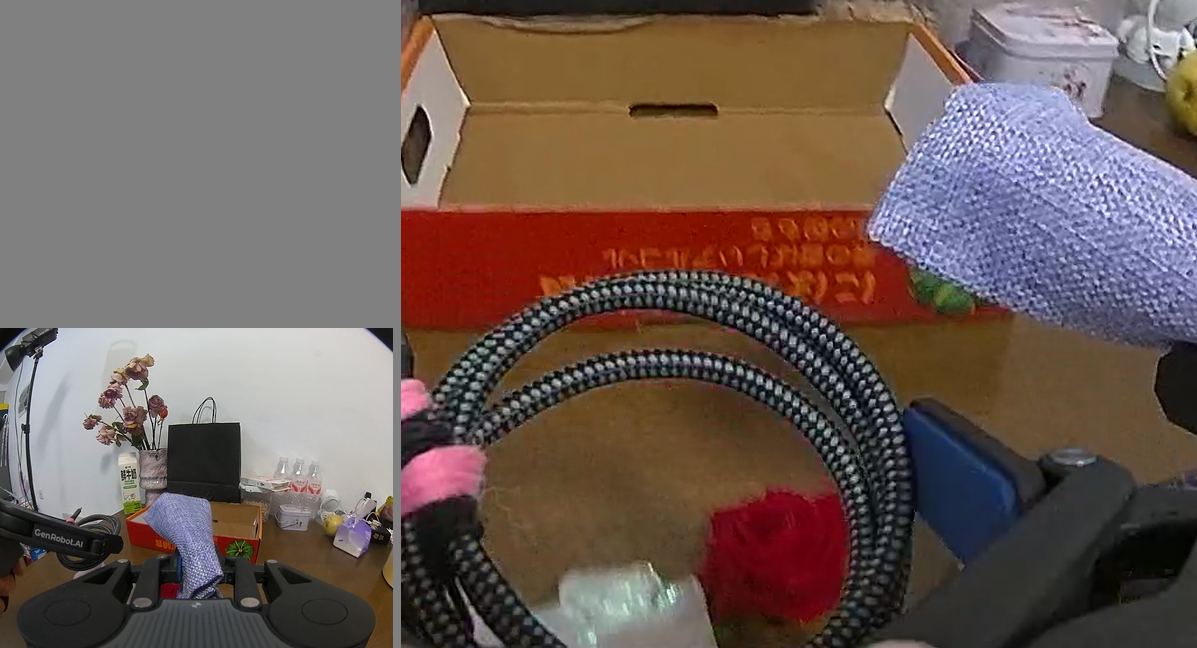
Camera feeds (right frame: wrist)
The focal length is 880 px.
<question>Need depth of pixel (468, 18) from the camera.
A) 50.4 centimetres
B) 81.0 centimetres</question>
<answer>A)</answer>
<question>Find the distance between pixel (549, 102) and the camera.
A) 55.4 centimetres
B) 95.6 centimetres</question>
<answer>A)</answer>
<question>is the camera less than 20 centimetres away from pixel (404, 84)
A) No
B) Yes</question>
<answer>A)</answer>
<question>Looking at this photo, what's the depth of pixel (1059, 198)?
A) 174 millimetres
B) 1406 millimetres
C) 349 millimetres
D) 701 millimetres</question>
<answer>A)</answer>
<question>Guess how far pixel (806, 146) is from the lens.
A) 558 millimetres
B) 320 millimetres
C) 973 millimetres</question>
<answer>A)</answer>
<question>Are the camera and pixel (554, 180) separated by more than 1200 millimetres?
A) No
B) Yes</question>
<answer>A)</answer>
